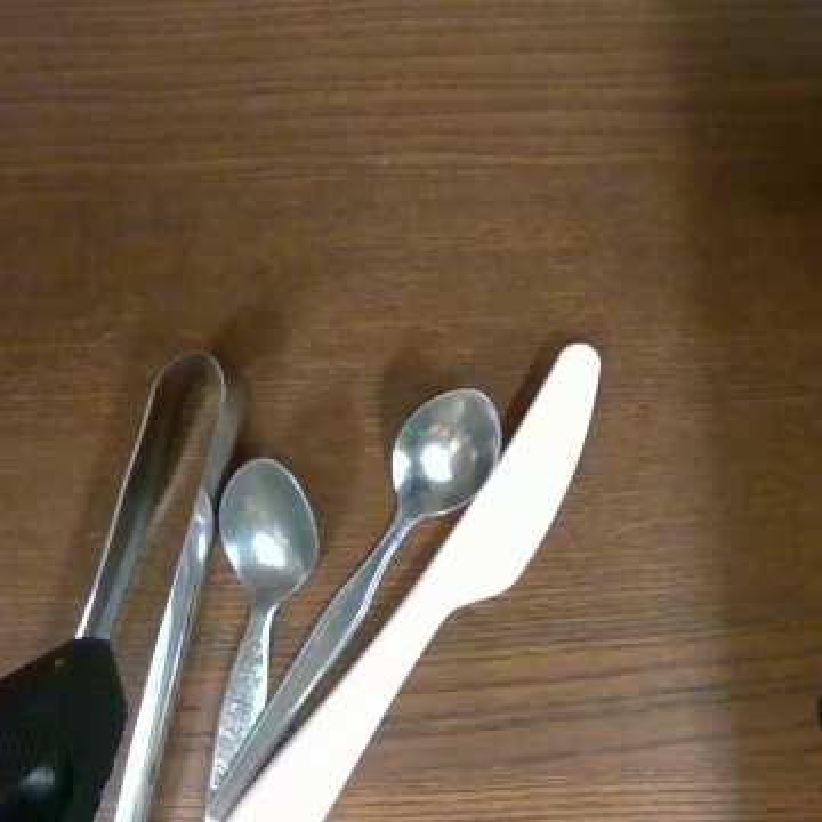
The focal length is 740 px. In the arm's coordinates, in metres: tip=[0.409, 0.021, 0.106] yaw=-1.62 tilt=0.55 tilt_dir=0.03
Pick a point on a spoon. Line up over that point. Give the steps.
Spoon: pixel (263, 517)
Spot straight below the gripper: (491, 572)
Gap right in the picture: about -0.059 m
Gap up in the picture: about 0.016 m
Picture right, in the arm's axes = (cos(yaw), sin(yaw)) = (cos(-1.62), sin(-1.62)) = (-0.049, -0.999)
Picture up, in the arm's axes = (-sin(yaw), cos(yaw)) = (0.999, -0.049)
Move = gap right * picture right + gap up * picture up = -0.059 * (-0.049, -0.999) + 0.016 * (0.999, -0.049) = (0.019, 0.058) m
Target = tip + move = (0.409, 0.021) + (0.019, 0.058) = (0.428, 0.079) m
Length of the move = sqrt(0.019^2 + 0.058^2) = 0.061 m
Lined up before moving (within 0.02 m)? 0.061 >= 0.02, so no
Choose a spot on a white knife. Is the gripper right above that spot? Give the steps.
White knife: pixel (492, 544)
Spot straight below the gripper: (491, 572)
Gap right in the picture: about 0.001 m
Gap up in the picture: about 0.008 m
Picture right, in the arm's axes = (cos(yaw), sin(yaw)) = (cos(-1.62), sin(-1.62)) = (-0.049, -0.999)
Picture up, in the arm's axes = (-sin(yaw), cos(yaw)) = (0.999, -0.049)
Move = gap right * picture right + gap up * picture up = 0.001 * (-0.049, -0.999) + 0.008 * (0.999, -0.049) = (0.008, -0.001) m
Target = tip + move = (0.409, 0.021) + (0.008, -0.001) = (0.417, 0.020) m
Length of the move = sqrt(0.008^2 + (-0.001)^2) = 0.008 m
Lined up (within 0.02 m)? 0.008 < 0.02, so yes
